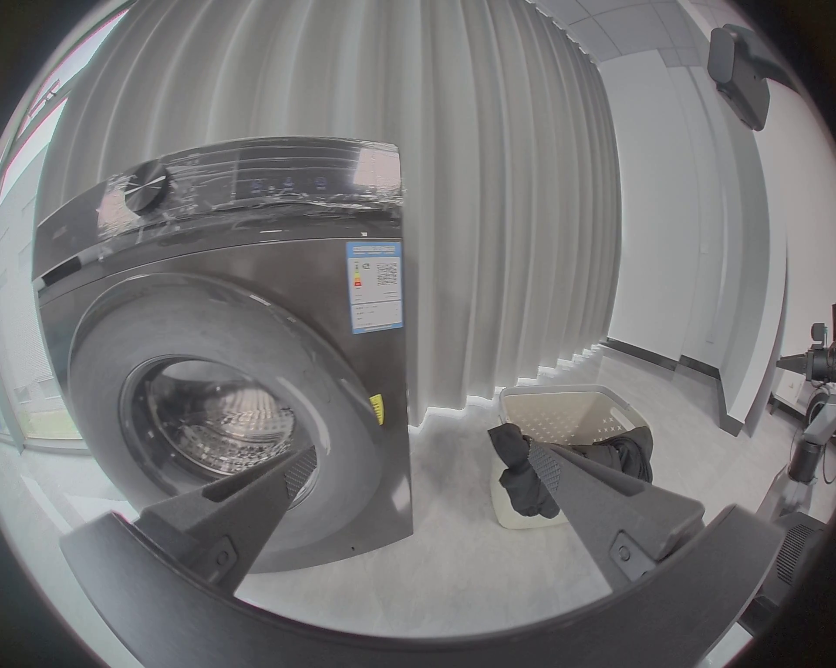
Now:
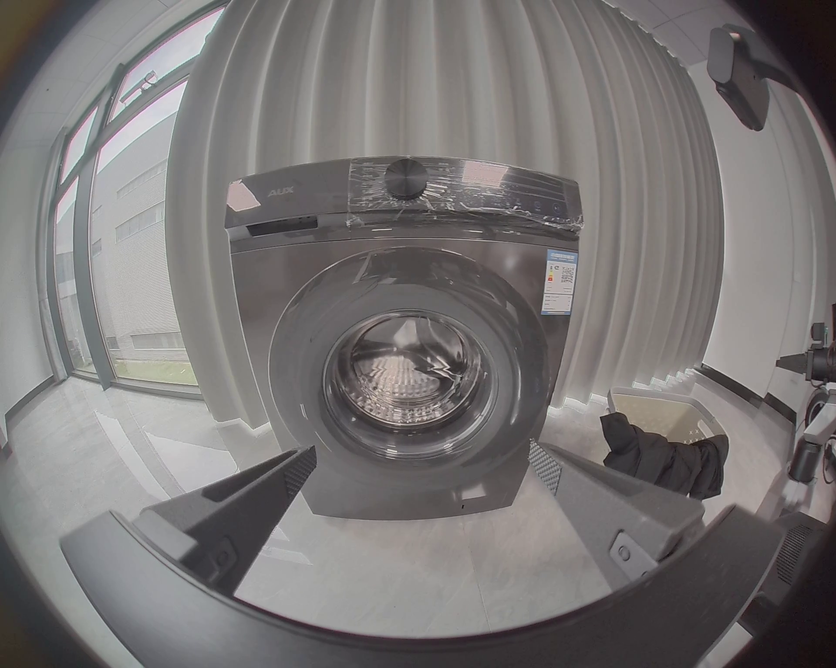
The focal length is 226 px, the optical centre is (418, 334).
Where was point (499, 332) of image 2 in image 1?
[281, 370]
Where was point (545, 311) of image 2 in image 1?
[359, 328]
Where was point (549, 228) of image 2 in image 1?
[342, 211]
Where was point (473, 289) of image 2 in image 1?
[223, 319]
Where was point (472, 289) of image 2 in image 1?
[221, 320]
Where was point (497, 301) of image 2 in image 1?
[260, 330]
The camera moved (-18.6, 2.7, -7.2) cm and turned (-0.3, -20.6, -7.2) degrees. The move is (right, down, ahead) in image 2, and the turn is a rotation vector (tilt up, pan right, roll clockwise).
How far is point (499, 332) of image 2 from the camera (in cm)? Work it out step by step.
Match in image 1: (281, 370)
Lens distortion: too large to triangulate
Depth by eye ≈ 33.0 cm
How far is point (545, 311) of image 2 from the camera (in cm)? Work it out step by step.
Match in image 1: (359, 328)
Lens distortion: too large to triangulate
Depth by eye ≈ 35.3 cm
